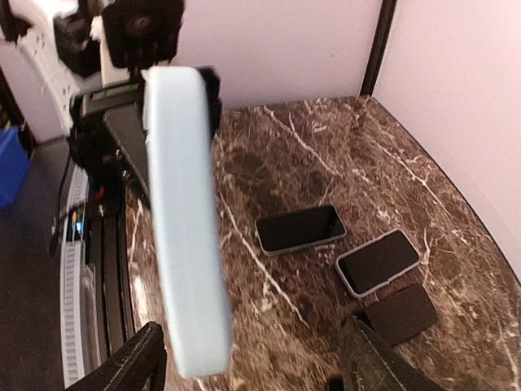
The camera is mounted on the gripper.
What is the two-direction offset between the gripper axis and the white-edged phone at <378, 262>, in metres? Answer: 0.201m right; 0.186m down
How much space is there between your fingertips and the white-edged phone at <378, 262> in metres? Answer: 0.380m
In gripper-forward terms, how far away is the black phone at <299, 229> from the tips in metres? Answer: 0.328m
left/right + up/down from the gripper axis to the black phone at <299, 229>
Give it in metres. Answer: 0.076m right; 0.159m down
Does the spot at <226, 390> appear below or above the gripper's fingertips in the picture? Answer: below
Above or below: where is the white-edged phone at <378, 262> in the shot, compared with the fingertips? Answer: above
